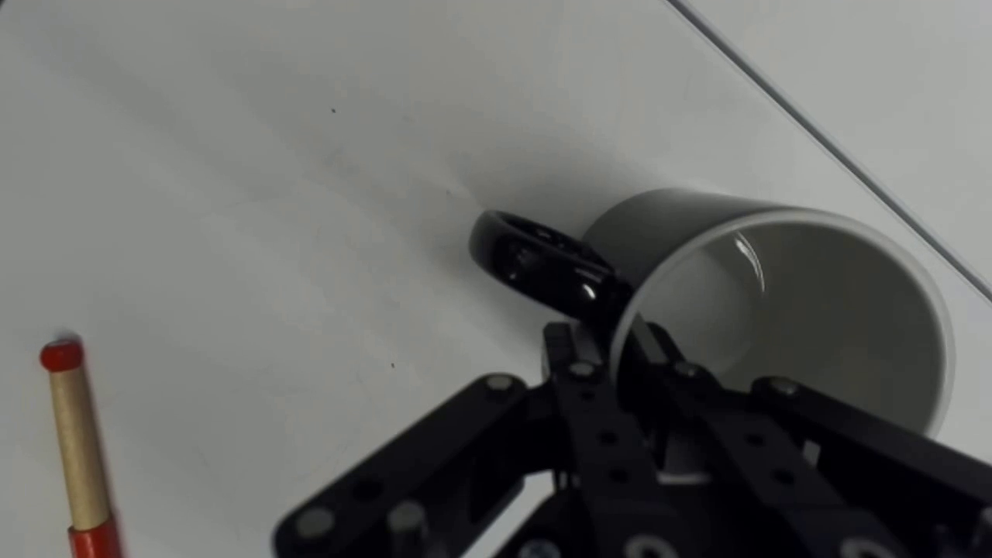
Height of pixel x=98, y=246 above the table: 0 millimetres
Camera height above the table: 229 millimetres
